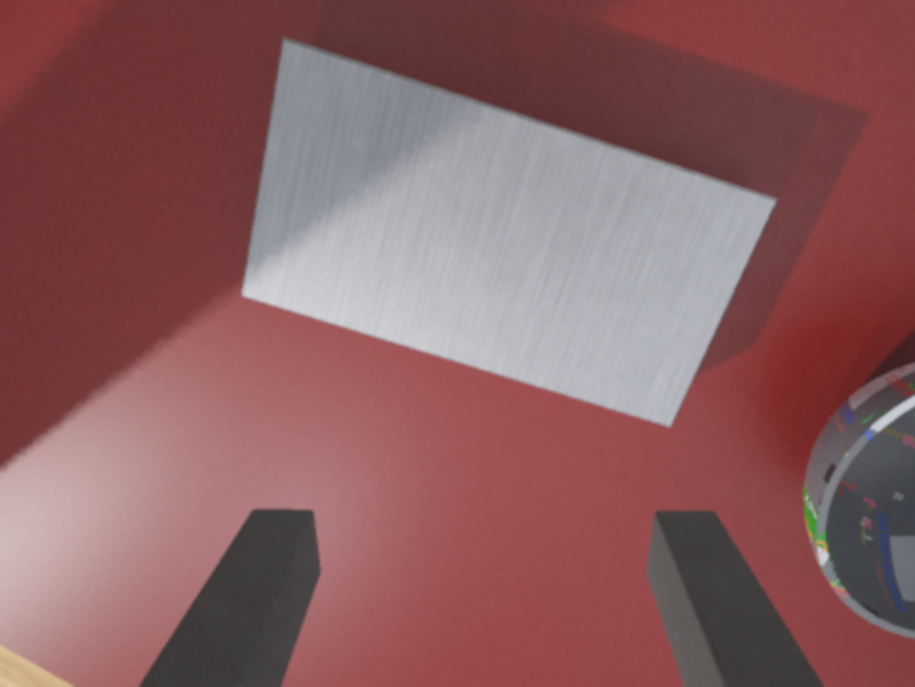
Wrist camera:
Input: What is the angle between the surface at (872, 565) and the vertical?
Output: roughly 27°
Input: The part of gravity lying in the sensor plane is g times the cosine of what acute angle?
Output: roughly 69°
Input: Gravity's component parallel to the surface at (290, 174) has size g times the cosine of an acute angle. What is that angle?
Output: roughly 90°
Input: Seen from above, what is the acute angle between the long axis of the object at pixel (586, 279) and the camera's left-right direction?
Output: roughly 16°
